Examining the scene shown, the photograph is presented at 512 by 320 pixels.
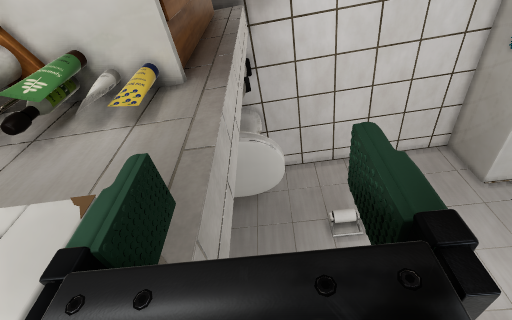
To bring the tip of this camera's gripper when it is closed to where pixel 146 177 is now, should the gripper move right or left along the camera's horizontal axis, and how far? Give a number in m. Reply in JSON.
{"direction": "left", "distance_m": 0.049}

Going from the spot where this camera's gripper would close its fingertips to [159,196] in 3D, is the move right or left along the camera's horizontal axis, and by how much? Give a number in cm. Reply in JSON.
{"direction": "left", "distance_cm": 4.7}

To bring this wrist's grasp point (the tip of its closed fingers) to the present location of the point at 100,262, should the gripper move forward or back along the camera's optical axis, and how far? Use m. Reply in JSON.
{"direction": "back", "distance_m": 0.042}

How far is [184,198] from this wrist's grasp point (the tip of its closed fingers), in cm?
19.3

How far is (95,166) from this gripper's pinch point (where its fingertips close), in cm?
34.5

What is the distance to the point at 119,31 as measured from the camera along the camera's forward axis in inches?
19.87

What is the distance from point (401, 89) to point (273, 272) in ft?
5.493

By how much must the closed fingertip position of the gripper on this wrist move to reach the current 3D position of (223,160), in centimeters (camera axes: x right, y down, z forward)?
(-4.9, -0.3, 27.6)

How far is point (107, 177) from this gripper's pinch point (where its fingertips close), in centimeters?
30.5

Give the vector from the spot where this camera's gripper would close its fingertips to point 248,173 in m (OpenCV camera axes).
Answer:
(-0.035, 0.062, 1.149)

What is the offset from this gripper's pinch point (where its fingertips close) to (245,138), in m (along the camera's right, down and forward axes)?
(-0.046, -0.102, 1.050)

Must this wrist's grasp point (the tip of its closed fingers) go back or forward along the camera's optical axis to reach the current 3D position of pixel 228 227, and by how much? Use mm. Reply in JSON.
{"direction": "forward", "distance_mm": 252}

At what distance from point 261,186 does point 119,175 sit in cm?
123.9

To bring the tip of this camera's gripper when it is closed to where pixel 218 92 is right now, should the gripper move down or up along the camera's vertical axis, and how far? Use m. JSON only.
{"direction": "up", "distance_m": 0.136}

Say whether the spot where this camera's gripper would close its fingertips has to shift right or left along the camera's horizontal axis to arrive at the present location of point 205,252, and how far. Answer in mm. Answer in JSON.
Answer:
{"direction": "left", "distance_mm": 51}

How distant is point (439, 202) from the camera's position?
76mm

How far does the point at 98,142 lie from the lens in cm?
43.7

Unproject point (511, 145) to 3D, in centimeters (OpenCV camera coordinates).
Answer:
(125.5, -7.1, 127.7)

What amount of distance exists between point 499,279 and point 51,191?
154.9cm

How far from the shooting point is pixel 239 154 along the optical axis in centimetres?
120.5
